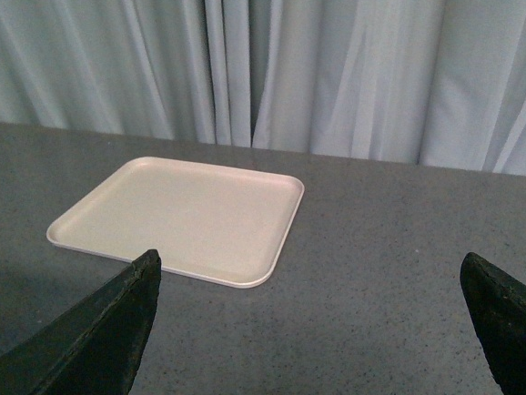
distance camera the plate near (181, 217)
In inches, please. Format: JSON
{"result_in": 20.0}
to reach the plate near (181, 217) do the jaws go right? Format: JSON
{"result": false}
